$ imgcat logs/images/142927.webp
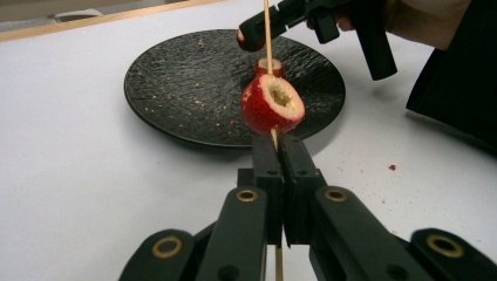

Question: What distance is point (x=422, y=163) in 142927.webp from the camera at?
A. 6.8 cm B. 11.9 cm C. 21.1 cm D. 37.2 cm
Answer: C.

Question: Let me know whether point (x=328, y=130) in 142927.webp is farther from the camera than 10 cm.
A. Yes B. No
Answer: A.

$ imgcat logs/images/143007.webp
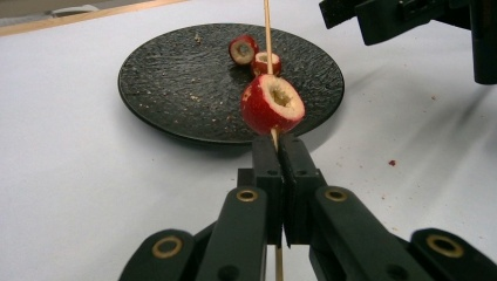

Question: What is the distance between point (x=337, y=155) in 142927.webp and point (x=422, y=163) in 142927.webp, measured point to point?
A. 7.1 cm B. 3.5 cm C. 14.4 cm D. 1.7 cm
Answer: A.

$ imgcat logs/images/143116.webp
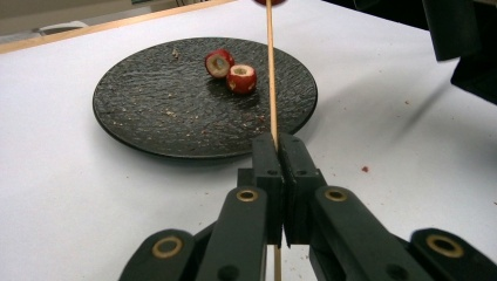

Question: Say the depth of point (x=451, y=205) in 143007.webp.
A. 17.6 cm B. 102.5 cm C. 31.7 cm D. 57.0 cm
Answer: A.

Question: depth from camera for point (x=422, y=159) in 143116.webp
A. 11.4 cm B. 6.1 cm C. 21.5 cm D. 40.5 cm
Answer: C.

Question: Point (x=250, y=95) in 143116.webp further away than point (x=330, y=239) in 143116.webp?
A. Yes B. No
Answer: A.

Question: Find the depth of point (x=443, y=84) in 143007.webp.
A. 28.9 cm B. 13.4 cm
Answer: A.

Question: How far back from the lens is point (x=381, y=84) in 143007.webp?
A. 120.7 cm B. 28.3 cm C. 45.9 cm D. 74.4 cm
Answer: B.

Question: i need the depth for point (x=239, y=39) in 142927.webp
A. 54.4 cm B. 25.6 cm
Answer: B.

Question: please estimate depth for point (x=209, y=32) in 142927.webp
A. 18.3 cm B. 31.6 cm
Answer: B.

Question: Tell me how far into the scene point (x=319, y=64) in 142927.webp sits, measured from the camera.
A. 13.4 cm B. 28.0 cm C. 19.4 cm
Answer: B.

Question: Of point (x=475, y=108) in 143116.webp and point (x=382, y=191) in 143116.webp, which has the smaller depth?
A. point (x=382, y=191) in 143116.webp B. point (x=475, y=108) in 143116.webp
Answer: A.

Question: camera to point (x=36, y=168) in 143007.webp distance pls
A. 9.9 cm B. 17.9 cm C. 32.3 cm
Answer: B.

